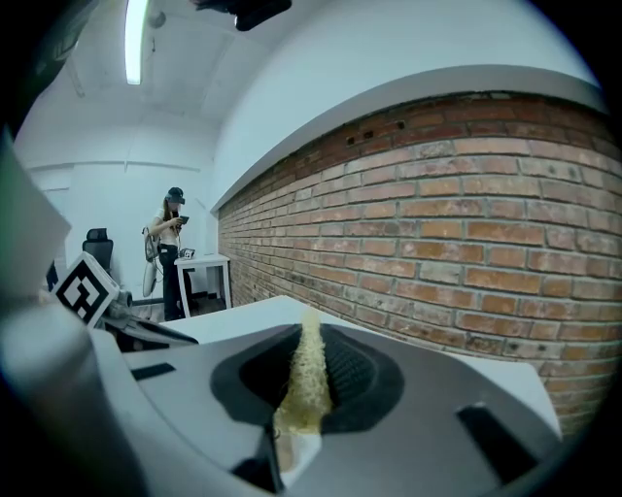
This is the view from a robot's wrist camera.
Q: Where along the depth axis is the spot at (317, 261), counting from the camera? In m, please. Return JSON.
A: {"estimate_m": 0.619}
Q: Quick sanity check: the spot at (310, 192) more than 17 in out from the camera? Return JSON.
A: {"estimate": true}
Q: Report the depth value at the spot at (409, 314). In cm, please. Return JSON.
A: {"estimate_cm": 36.6}
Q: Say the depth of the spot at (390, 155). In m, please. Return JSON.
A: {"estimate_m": 0.389}
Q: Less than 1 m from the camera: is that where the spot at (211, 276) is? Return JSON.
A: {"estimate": false}
